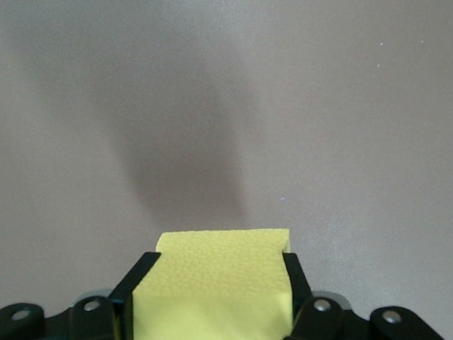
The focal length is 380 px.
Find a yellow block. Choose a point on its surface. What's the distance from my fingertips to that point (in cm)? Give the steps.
Where the fingertips would meet: at (219, 284), depth ≈ 16.4 cm
Yellow block: at (214, 310), depth ≈ 12.8 cm
Forward = object depth − fingertip depth = 12.8 − 16.4 = -3.6 cm
Right of the fingertips ≈ 0.1 cm
Down from the fingertips ≈ -0.5 cm
Distance = √(forward² + right² + down²) = √((-3.6)² + 0.1² + (-0.5)²) = 3.6 cm
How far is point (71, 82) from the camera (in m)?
0.260
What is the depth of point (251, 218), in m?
0.269
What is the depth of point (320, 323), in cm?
10.6
